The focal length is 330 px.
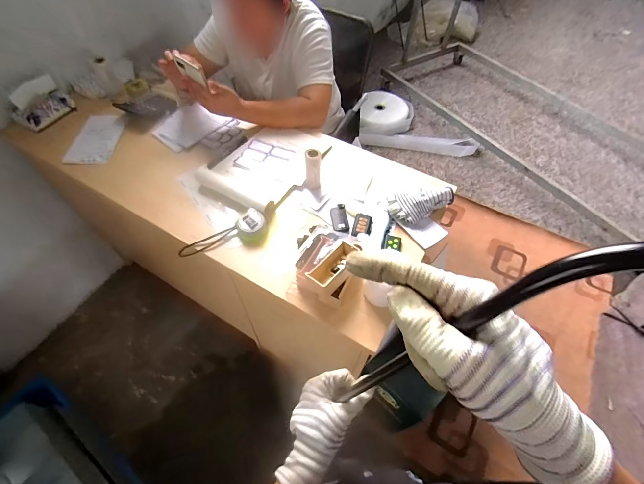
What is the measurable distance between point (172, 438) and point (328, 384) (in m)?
1.087

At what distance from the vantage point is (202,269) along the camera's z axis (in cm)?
122.2

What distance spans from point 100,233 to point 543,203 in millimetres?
2146

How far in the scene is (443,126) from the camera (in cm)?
219.4

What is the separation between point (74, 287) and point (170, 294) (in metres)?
0.341

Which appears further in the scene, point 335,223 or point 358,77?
point 358,77

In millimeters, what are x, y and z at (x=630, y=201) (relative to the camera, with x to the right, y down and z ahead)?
(1714, -227, 1828)

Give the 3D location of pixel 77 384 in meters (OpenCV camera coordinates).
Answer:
(-0.877, 0.511, 1.181)

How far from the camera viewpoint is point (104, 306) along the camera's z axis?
4.509ft

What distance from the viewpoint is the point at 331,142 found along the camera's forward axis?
0.929 meters

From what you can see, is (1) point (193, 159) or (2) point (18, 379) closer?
(1) point (193, 159)

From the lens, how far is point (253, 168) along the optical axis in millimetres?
853

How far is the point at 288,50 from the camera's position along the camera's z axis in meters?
0.984

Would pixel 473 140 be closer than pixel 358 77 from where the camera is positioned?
No

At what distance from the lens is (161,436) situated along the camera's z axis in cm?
114.4

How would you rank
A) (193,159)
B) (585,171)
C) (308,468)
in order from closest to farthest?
(308,468) < (193,159) < (585,171)

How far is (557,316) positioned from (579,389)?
278mm

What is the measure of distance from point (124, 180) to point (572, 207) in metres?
1.935

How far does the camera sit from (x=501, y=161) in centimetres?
194.8

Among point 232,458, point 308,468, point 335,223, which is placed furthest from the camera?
point 232,458

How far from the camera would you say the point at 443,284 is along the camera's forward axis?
0.190 meters

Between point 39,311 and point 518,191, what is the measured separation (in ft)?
7.545

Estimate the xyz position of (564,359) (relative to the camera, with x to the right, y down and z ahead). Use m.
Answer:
(0.972, 0.469, 1.319)
